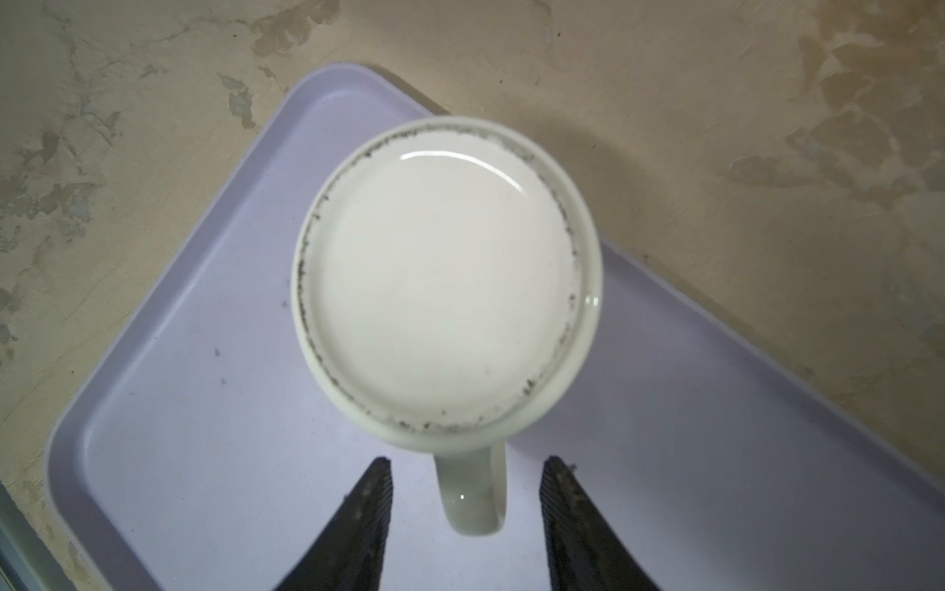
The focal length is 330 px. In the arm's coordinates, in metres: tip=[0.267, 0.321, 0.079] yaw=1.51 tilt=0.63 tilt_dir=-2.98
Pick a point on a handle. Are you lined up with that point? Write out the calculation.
Handle: at (473, 499)
Where the gripper would land, going straight down: (463, 481)
Error right in the image ≈ 0.003 m
Error up in the image ≈ -0.004 m
Image right, in the arm's axes = (cos(yaw), sin(yaw)) = (cos(1.51), sin(1.51)) = (0.061, 0.998)
Image up, in the arm's axes = (-sin(yaw), cos(yaw)) = (-0.998, 0.061)
Move = error right × image right + error up × image up = 0.003 × (0.061, 0.998) + (-0.004) × (-0.998, 0.061) = (0.004, 0.003) m
Target = tip + move = (0.267, 0.321) + (0.004, 0.003) = (0.271, 0.324) m
Distance to move = √(0.004² + 0.003²) = 0.005 m
Lined up (within 0.02 m)? 0.005 < 0.02, so yes
